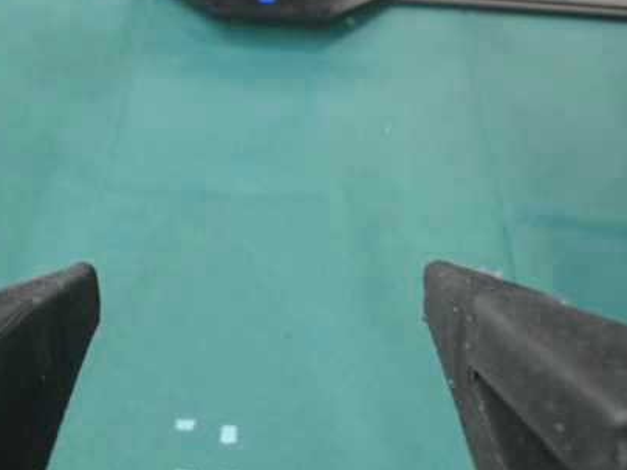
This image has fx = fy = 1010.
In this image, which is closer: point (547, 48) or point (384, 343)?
point (384, 343)

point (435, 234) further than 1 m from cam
no

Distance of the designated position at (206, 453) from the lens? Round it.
0.44 m

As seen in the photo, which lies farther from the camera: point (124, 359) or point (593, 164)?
point (593, 164)

